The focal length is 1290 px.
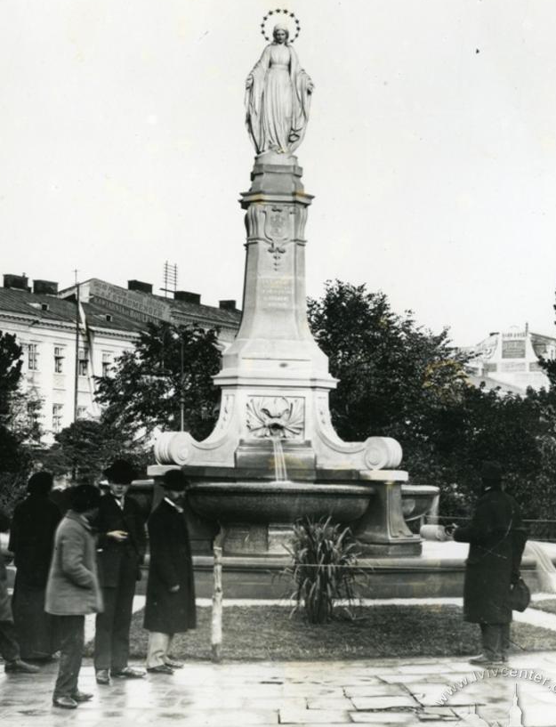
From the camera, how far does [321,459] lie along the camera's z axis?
17.7 m

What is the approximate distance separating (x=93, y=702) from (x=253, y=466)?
8.41 meters

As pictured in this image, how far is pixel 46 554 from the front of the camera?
10948 millimetres

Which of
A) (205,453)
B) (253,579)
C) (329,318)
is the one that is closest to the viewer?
(253,579)

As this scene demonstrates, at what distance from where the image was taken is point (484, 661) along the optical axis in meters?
10.5

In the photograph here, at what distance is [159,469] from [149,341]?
30676 millimetres

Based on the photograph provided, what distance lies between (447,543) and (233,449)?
19.3ft

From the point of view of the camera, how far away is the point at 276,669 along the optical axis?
10.3m

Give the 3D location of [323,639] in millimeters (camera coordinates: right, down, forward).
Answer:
(416, 2531, 11778)

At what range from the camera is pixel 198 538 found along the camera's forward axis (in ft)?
54.5

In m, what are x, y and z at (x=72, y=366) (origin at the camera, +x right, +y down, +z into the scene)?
(-11.96, 0.16, 74.99)

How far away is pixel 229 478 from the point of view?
16.4m

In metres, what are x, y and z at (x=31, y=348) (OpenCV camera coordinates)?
(-13.75, -0.84, 71.88)

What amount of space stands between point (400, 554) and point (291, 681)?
7.11m

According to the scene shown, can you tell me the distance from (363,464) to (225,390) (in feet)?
7.42

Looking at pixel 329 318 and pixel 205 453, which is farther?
pixel 329 318

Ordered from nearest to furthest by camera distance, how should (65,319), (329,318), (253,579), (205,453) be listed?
(253,579) < (205,453) < (329,318) < (65,319)

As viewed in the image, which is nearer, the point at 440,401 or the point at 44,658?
the point at 44,658

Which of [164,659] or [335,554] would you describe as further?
[335,554]

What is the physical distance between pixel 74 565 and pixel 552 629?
5612 millimetres

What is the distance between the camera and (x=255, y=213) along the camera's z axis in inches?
735

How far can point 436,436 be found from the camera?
56.0m

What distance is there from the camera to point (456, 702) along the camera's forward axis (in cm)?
887
